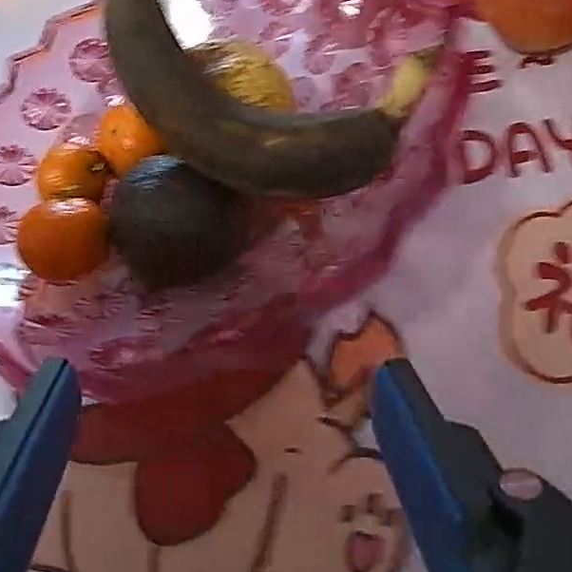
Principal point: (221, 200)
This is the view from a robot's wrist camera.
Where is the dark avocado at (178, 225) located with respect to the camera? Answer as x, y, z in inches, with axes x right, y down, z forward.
(-0.7, 0.1, 9.2)
